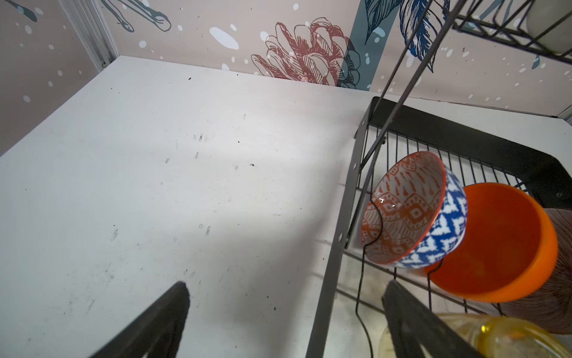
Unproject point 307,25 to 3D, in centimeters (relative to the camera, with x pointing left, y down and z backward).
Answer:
(-5.0, -30.1, -43.5)

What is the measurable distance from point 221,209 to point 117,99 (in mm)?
291

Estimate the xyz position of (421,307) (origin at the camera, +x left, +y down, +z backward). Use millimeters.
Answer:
(-49, 44, -71)

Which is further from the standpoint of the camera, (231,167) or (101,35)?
(101,35)

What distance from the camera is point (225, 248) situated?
0.23m

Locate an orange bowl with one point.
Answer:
[501, 245]

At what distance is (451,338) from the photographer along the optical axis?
0.06m

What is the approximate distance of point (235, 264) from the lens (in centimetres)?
22.0

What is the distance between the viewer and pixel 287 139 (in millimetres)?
350

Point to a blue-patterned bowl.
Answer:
(433, 217)

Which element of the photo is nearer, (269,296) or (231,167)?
(269,296)

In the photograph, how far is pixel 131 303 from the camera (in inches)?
7.41

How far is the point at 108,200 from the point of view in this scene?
24.5 centimetres

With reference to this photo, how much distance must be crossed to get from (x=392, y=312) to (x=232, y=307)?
6.39 inches

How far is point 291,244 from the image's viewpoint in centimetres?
24.1

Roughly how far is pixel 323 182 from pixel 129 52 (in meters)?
0.53

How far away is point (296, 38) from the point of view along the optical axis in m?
0.45

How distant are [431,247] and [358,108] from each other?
32.7cm

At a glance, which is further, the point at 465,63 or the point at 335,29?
the point at 465,63
